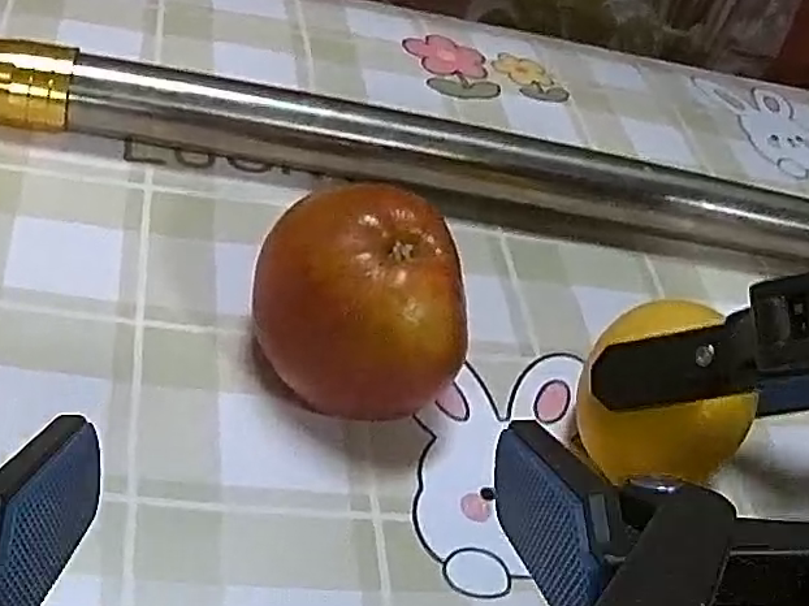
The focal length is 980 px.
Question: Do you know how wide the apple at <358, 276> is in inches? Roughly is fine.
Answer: around 2 inches

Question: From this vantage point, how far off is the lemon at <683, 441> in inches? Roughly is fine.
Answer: around 10 inches

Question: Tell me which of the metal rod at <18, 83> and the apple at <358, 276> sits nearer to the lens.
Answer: the apple

